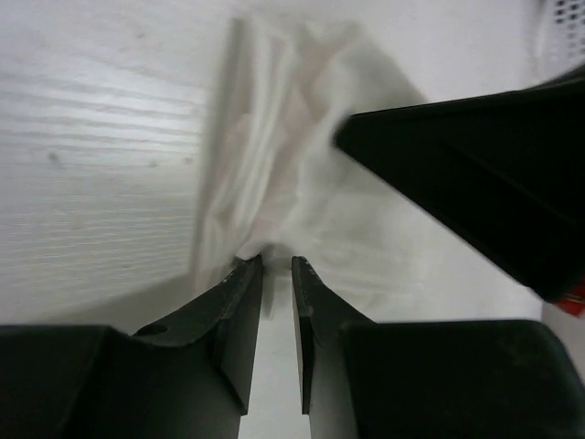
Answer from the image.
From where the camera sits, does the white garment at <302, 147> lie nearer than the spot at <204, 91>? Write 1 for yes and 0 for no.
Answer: 0
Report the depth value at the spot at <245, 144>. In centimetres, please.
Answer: Around 14.9 cm.
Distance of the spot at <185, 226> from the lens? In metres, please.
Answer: Around 0.134 m.
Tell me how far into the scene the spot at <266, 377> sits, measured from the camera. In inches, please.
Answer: Around 6.7 in.
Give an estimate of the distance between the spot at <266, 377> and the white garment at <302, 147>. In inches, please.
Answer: Around 4.4 in.
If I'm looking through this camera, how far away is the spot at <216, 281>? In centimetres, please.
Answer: Around 14.5 cm.
